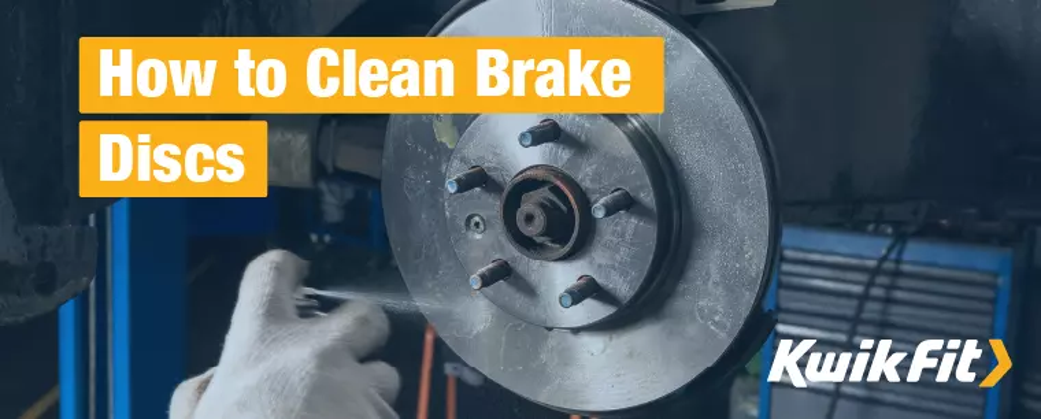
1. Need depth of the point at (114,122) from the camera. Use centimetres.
137.6
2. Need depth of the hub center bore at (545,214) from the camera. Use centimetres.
101.5
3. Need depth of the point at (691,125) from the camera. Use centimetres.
99.2
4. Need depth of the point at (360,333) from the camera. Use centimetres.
148.1
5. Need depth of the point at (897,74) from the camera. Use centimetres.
140.3
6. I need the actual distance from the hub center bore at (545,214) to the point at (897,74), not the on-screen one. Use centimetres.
53.3
